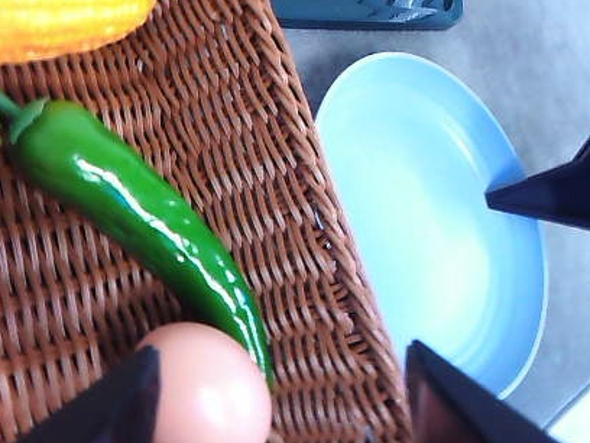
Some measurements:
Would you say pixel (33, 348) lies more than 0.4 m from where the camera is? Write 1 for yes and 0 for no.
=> 0
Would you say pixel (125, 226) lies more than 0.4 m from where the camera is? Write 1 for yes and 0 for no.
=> 0
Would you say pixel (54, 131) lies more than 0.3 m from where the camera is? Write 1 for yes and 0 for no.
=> 0
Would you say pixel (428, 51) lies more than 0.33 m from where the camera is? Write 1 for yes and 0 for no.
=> 1
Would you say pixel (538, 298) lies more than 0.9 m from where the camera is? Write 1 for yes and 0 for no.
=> 0
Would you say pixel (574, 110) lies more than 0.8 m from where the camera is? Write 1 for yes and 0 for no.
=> 0
